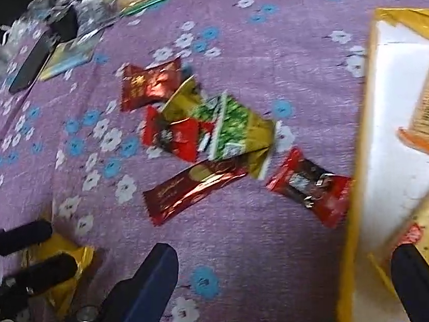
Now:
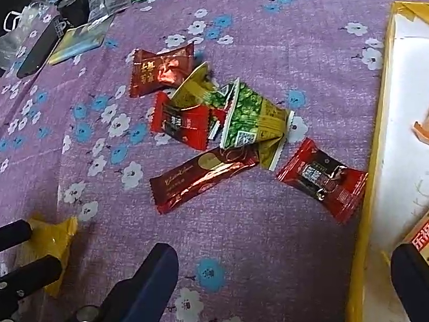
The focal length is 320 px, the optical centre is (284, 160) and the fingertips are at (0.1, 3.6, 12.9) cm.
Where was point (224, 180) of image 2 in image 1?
[215, 190]
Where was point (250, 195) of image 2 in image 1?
[241, 204]
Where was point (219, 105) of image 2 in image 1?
[208, 117]
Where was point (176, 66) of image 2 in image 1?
[164, 80]
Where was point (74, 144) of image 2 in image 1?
[67, 159]
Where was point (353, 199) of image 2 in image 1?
[341, 205]
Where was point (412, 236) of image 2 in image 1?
[399, 239]
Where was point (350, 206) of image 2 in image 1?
[338, 212]
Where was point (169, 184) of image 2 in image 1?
[162, 197]
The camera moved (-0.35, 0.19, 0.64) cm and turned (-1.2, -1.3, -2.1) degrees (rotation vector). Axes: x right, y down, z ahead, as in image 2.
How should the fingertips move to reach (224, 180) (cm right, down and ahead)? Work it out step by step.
Same point in image 1: (215, 190)
Lens distortion: small
Without the rotation = (215, 190) rotated by (1.2, 1.3, 2.1) degrees = (222, 181)
Shift in x = 222 − 224 = -2 px, too small to triangulate
Depth ≈ 24.2 cm
Right of the camera ≈ -4.7 cm
Down from the camera ≈ 1.6 cm
Offset = (right, down, depth) − fingertips = (-4.7, 1.6, 24.2) − (0.1, 3.6, 12.9) = (-4.8, -2.0, 11.3) cm
Between the fingers? no
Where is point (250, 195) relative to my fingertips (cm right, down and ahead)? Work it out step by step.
Same point in image 1: (241, 204)
Lens distortion: small
Without the rotation = (241, 204) rotated by (1.2, 1.3, 2.1) degrees = (247, 196)
Shift in x = 247 − 250 = -3 px, too small to triangulate
Depth ≈ 23.2 cm
Right of the camera = (x − centre x) × depth ÷ focal length = (250 − 284) × 23.2 ÷ 320 = -2.5 cm
Down from the camera = (y − centre y) × depth ÷ focal length = (195 − 160) × 23.2 ÷ 320 = 2.5 cm
Offset = (right, down, depth) − fingertips = (-2.5, 2.5, 23.2) − (0.1, 3.6, 12.9) = (-2.6, -1.1, 10.3) cm
Between the fingers? no
